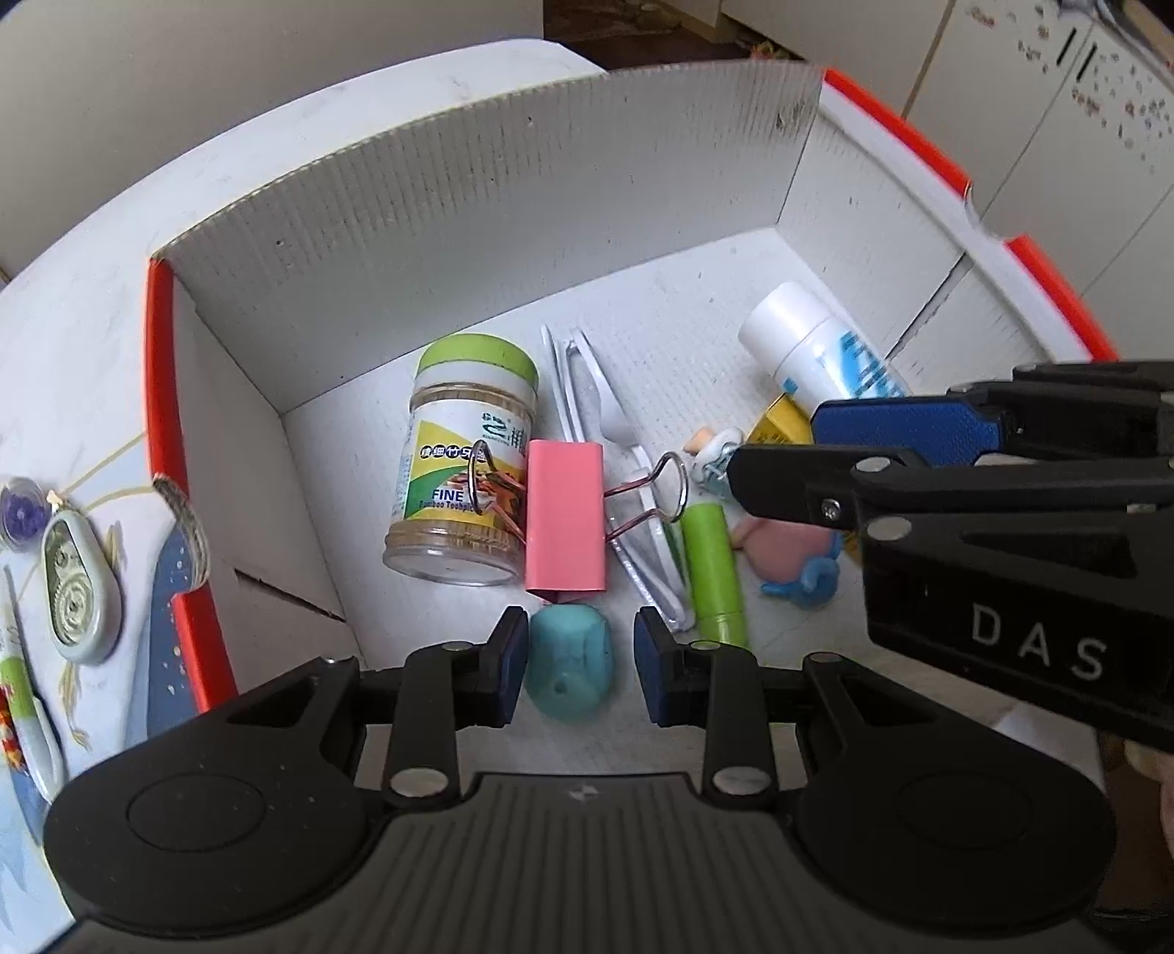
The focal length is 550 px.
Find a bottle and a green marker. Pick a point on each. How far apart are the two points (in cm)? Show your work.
Bottle: pixel (813, 356), depth ≈ 16.2 cm
Green marker: pixel (715, 584), depth ≈ 18.0 cm
Offset across the image ≈ 8.0 cm
Depth offset = 18.0 - 16.2 = 1.8 cm
Distance = √(offset across the image² + depth offset²) = √(8.0² + 1.8²) = 8.2 cm
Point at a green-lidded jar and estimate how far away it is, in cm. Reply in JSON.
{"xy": [475, 389], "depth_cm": 17.3}
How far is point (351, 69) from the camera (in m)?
0.76
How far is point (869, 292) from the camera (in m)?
0.23
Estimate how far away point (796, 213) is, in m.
0.25
